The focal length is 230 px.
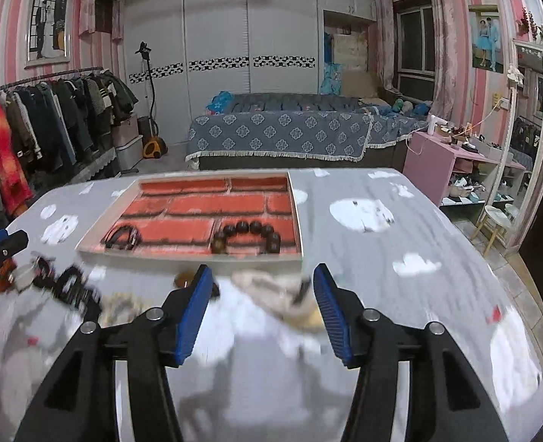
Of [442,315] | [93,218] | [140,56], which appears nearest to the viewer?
[442,315]

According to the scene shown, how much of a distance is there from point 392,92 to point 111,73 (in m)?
3.572

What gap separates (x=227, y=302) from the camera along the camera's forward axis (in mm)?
248

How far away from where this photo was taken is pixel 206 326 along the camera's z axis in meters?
0.220

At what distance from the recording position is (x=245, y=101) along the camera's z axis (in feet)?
9.253

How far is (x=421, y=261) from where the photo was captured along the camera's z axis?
0.914 ft

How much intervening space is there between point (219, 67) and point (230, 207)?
3.299 meters

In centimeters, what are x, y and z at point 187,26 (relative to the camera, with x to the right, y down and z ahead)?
(-117.1, -278.4, 233.1)

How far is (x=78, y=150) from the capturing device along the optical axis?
139.4 cm

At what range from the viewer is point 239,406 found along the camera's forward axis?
0.150m

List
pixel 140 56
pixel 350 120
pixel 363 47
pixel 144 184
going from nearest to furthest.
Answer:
pixel 144 184
pixel 350 120
pixel 140 56
pixel 363 47

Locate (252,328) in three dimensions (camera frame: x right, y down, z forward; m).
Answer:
(-0.018, 0.109, 0.220)

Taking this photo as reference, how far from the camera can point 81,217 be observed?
1.263ft

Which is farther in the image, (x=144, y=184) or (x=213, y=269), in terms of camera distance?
(x=144, y=184)

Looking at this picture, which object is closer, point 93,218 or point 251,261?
point 251,261

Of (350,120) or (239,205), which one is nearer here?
(239,205)

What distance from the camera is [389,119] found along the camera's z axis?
4.916 feet

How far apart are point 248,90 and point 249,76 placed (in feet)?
0.700

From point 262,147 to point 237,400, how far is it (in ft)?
4.994

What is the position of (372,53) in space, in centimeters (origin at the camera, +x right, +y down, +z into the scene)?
(163.6, -258.6, 274.1)

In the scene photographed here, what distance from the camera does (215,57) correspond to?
269.9cm

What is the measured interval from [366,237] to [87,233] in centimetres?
43.7

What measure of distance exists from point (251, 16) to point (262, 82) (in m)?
1.073
